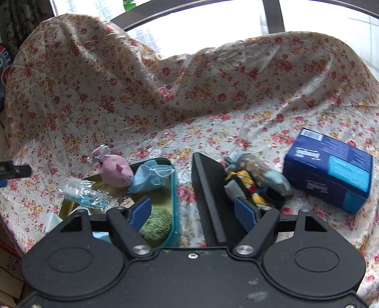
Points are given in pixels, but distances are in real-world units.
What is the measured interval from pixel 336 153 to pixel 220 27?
25.25 inches

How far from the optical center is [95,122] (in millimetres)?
461

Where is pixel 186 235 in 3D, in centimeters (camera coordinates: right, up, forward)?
(-1.2, -12.1, 24.9)

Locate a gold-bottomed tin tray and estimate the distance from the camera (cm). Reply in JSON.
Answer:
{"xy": [174, 190], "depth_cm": 29.5}

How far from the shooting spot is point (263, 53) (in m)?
0.39

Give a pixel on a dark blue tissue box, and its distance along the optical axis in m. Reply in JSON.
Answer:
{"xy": [329, 169], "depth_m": 0.193}

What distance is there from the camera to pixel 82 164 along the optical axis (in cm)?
44.6

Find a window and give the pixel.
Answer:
[213,26]

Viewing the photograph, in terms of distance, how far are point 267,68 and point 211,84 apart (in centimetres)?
16.3

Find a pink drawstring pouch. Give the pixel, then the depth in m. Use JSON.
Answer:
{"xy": [116, 172], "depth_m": 0.300}

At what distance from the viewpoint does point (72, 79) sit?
1.342 ft

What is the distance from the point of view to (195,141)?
1.371 ft

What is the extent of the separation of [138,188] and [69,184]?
18.5 cm

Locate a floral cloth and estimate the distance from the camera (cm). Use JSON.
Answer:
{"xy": [189, 99], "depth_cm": 49.3}

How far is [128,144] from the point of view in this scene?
48.9 centimetres

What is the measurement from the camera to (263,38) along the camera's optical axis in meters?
0.38

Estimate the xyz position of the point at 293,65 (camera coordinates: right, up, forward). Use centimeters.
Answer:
(26.7, 24.4, 37.2)

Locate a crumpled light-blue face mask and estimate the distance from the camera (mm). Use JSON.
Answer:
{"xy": [151, 179], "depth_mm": 303}

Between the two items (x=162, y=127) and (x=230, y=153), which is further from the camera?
(x=162, y=127)

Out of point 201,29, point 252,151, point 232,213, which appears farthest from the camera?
point 201,29

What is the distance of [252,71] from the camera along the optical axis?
1.363 feet

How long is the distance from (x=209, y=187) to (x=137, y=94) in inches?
15.34

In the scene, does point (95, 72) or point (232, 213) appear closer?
point (232, 213)
